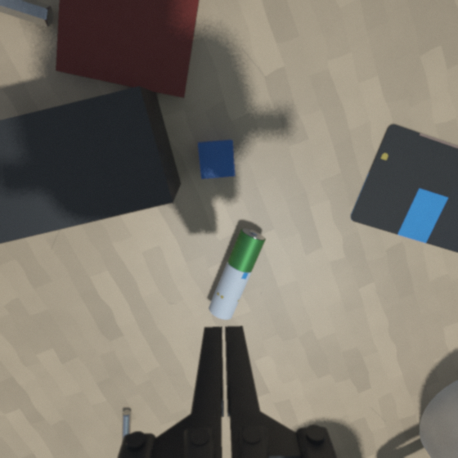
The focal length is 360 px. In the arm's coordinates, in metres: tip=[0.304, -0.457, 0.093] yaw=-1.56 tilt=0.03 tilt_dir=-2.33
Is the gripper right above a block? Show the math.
Block: pixel (216, 159)
Where the gripper would land: (219, 266)
Offset right in the picture: about 0.000 m
Offset up in the picture: about 0.061 m
Picture right, in the arm's axes = (cos(yaw), sin(yaw)) = (cos(-1.56), sin(-1.56)) = (0.011, -1.000)
Picture up, in the arm's axes = (-sin(yaw), cos(yaw)) = (1.000, 0.011)
Move = offset right * picture right + offset up * picture up = 0.000 * (0.011, -1.000) + 0.061 * (1.000, 0.011) = (0.061, 0.001) m
Target = tip + move = (0.304, -0.457) + (0.061, 0.001) = (0.365, -0.456) m
Distance to move = sqrt(0.061^2 + 0.001^2) = 0.061 m
Lined up (within 0.02 m)? 0.061 >= 0.02, so no
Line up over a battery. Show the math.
Battery: pixel (236, 273)
Where the gripper would land: (219, 266)
Offset right in the picture: about 0.008 m
Offset up in the picture: about 0.002 m
Picture right, in the arm's axes = (cos(yaw), sin(yaw)) = (cos(-1.56), sin(-1.56)) = (0.011, -1.000)
Picture up, in the arm's axes = (-sin(yaw), cos(yaw)) = (1.000, 0.011)
Move = offset right * picture right + offset up * picture up = 0.008 * (0.011, -1.000) + 0.002 * (1.000, 0.011) = (0.002, -0.008) m
Target = tip + move = (0.304, -0.457) + (0.002, -0.008) = (0.306, -0.465) m
Distance to move = sqrt(0.002^2 + (-0.008)^2) = 0.008 m
Lined up already (within 0.02 m)? 0.008 < 0.02, so yes
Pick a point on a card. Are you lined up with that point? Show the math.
Card: pixel (412, 189)
Where the gripper would land: (219, 266)
Offset right in the picture: about 0.104 m
Offset up in the picture: about 0.042 m
Picture right, in the arm's axes = (cos(yaw), sin(yaw)) = (cos(-1.56), sin(-1.56)) = (0.011, -1.000)
Picture up, in the arm's axes = (-sin(yaw), cos(yaw)) = (1.000, 0.011)
Move = offset right * picture right + offset up * picture up = 0.104 * (0.011, -1.000) + 0.042 * (1.000, 0.011) = (0.043, -0.104) m
Target = tip + move = (0.304, -0.457) + (0.043, -0.104) = (0.347, -0.561) m
Distance to move = sqrt(0.043^2 + (-0.104)^2) = 0.113 m
Lined up (within 0.02 m)? 0.113 >= 0.02, so no
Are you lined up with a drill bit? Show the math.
Drill bit: pixel (126, 423)
Where the gripper would land: (219, 266)
Offset right in the picture: about -0.062 m
Offset up in the picture: about -0.102 m
Picture right, in the arm's axes = (cos(yaw), sin(yaw)) = (cos(-1.56), sin(-1.56)) = (0.011, -1.000)
Picture up, in the arm's axes = (-sin(yaw), cos(yaw)) = (1.000, 0.011)
Move = offset right * picture right + offset up * picture up = -0.062 * (0.011, -1.000) + (-0.102) * (1.000, 0.011) = (-0.103, 0.061) m
Target = tip + move = (0.304, -0.457) + (-0.103, 0.061) = (0.201, -0.396) m
Distance to move = sqrt((-0.103)^2 + 0.061^2) = 0.120 m
Lined up (within 0.02 m)? 0.120 >= 0.02, so no
